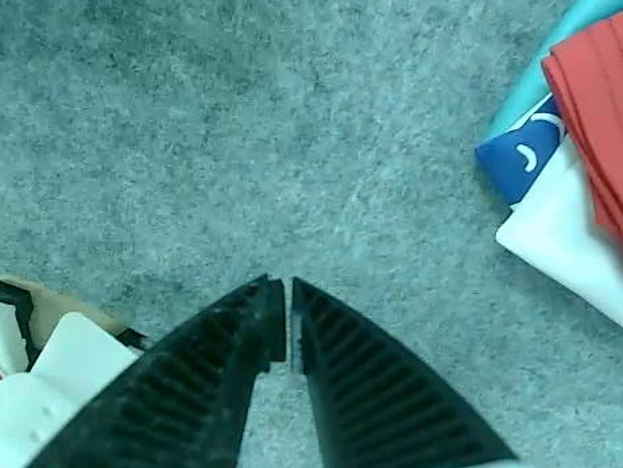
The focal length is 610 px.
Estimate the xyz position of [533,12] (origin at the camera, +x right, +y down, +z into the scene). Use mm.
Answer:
(81, -81, 222)

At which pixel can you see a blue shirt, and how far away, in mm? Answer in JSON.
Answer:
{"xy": [521, 155], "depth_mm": 212}

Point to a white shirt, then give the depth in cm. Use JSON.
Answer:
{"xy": [565, 254], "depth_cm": 21.4}

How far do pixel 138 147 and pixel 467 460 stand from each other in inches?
6.96

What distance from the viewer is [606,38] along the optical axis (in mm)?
181

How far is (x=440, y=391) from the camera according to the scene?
99 mm

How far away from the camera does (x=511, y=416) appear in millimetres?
289

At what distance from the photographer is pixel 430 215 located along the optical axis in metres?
0.247

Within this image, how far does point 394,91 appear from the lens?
0.745 feet

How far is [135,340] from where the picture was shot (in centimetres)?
24.8

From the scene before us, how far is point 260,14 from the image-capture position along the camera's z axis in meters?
0.213

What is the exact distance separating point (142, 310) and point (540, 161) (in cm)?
16.1

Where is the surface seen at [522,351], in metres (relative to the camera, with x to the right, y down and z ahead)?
(0.095, 0.053, 0.277)

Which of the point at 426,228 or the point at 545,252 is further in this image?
the point at 426,228

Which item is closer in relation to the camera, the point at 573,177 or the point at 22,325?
the point at 573,177

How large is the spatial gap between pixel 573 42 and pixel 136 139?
151 mm

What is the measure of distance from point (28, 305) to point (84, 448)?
0.178 metres

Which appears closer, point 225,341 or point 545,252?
point 225,341

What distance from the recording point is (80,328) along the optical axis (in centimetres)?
21.6
